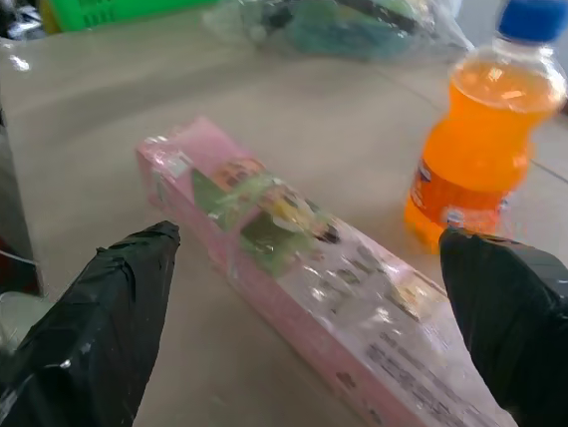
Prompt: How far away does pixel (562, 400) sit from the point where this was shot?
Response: Somewhere near 6.3 cm.

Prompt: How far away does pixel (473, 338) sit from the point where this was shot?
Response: Somewhere near 8.7 cm.

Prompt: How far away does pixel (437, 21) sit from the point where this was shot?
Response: Somewhere near 46.4 cm.

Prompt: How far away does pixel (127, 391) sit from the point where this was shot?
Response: Somewhere near 6.9 cm.

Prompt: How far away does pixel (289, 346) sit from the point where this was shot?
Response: Somewhere near 22.4 cm.

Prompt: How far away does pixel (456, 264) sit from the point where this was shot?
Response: Somewhere near 9.6 cm.

